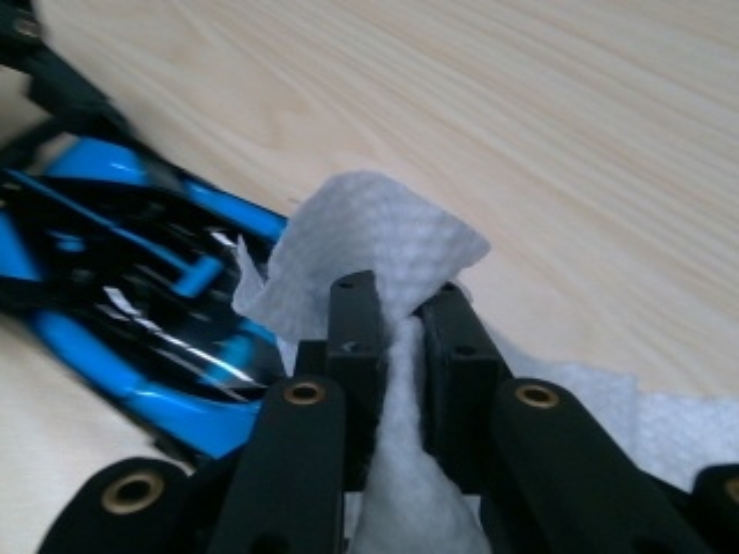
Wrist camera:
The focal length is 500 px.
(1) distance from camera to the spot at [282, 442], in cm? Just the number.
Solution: 5.9
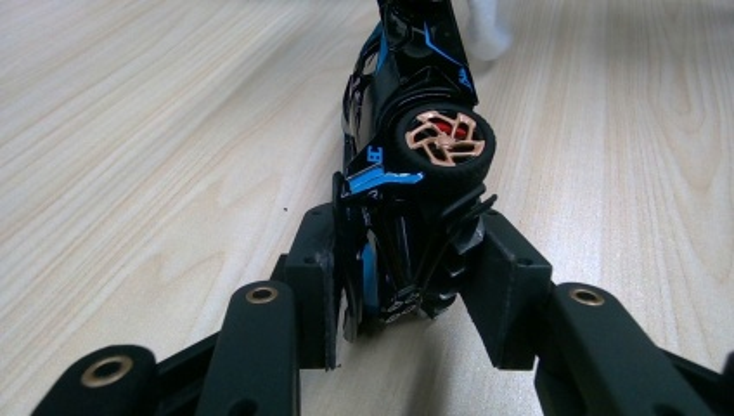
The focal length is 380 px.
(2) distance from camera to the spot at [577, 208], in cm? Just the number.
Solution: 14.9
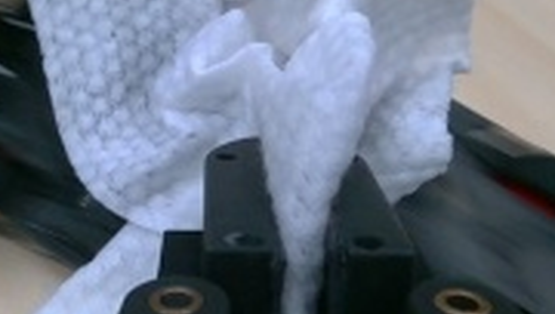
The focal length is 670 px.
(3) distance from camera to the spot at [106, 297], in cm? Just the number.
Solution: 8.7
